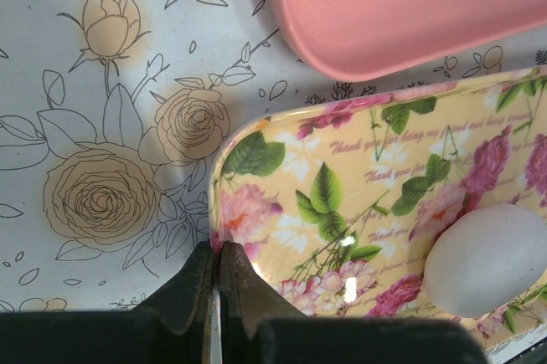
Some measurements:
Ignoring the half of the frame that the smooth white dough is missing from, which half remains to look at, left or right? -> Right
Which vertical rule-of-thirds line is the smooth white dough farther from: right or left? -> Left
